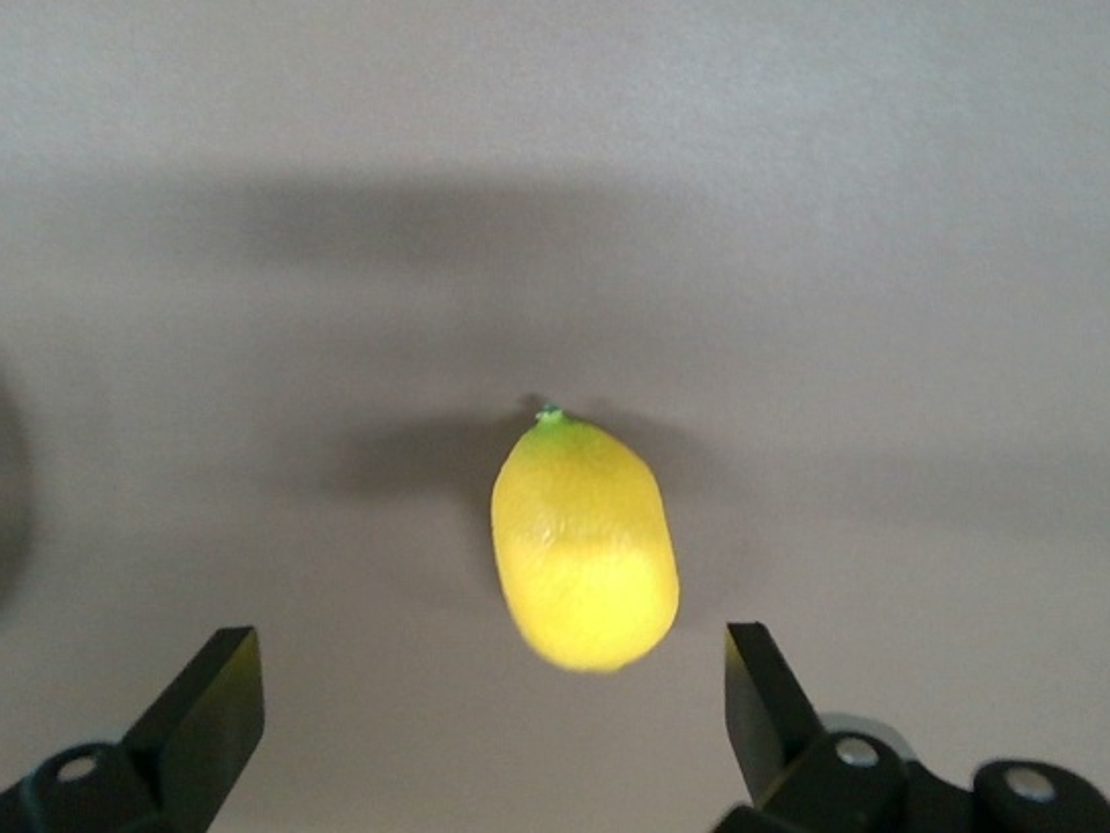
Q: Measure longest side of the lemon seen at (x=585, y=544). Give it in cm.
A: About 8.8cm
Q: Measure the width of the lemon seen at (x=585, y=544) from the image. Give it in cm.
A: About 5.7cm
